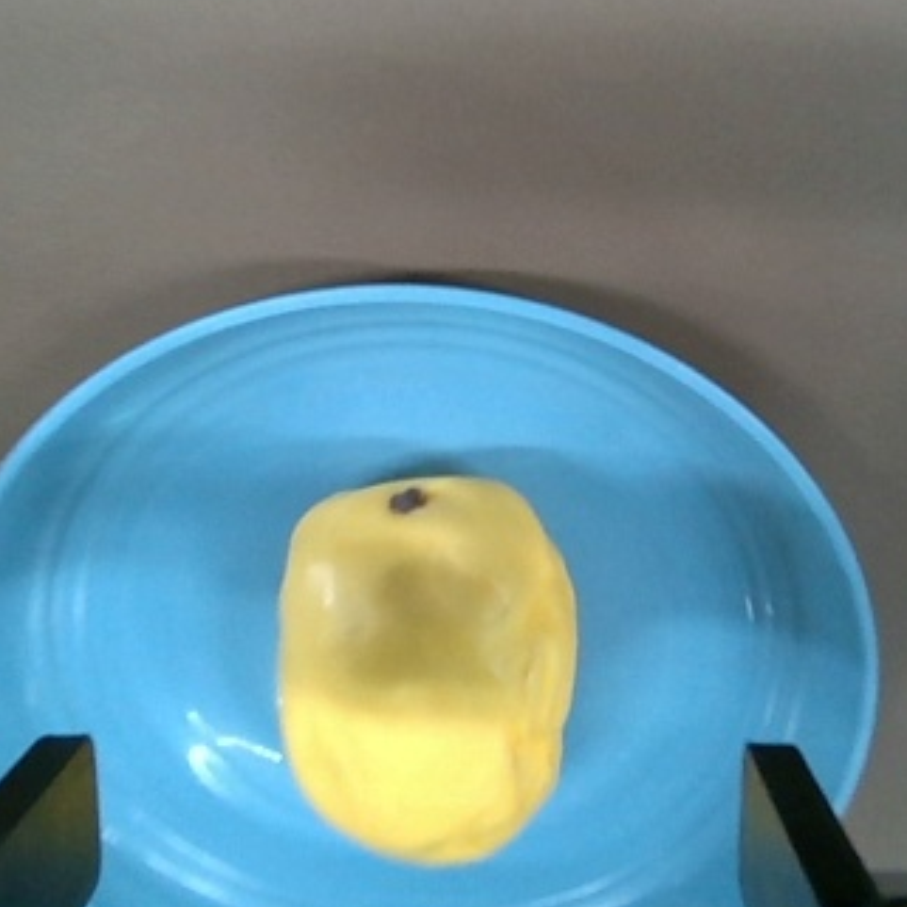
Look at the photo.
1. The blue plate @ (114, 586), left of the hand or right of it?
Left.
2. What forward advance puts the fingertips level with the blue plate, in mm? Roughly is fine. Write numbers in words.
Seventy-five millimetres.
